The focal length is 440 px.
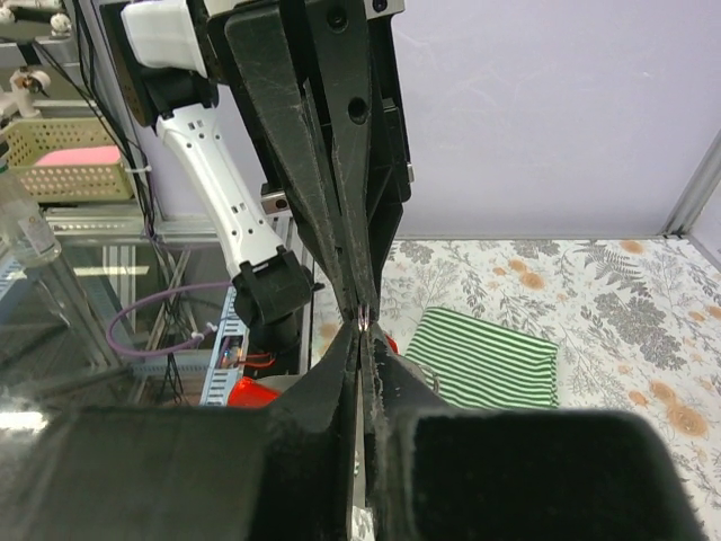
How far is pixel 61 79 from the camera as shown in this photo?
1.104 metres

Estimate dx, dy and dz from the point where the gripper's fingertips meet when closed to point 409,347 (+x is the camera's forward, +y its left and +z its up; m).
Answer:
(0.454, -0.062, -0.080)

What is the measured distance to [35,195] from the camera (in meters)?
0.847

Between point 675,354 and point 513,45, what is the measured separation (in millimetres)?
506

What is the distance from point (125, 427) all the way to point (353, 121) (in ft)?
0.484

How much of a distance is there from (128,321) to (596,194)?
0.838 meters

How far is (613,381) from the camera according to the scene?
22.81 inches

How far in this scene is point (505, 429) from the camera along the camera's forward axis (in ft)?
0.109

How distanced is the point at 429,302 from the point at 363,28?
0.551 m

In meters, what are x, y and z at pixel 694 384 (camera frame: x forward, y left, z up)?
(0.579, -0.439, -0.145)

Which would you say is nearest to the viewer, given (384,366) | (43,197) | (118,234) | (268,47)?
(384,366)

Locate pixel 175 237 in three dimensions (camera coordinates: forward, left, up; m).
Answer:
(0.796, 0.343, 0.069)

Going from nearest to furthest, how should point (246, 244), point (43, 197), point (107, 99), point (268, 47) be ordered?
point (268, 47)
point (246, 244)
point (107, 99)
point (43, 197)

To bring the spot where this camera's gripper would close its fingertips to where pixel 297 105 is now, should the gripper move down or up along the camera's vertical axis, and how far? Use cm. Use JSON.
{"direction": "up", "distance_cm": 8.1}

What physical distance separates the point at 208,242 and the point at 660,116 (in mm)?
810

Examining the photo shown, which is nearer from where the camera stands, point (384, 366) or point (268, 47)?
point (384, 366)

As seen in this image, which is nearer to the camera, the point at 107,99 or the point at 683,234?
the point at 107,99

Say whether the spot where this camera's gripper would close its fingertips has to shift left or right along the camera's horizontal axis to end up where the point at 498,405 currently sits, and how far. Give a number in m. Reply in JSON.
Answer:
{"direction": "right", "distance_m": 0.164}

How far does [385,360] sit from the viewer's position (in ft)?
0.346

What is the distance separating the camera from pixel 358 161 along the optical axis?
6.47 inches

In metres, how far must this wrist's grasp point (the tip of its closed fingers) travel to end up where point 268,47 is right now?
0.104

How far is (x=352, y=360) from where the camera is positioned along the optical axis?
0.107 meters

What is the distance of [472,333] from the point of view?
2.020 ft

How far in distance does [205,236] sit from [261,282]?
354 mm

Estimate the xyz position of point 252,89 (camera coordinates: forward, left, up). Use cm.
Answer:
(15.9, 4.1, 6.8)

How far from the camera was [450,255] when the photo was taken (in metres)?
0.768
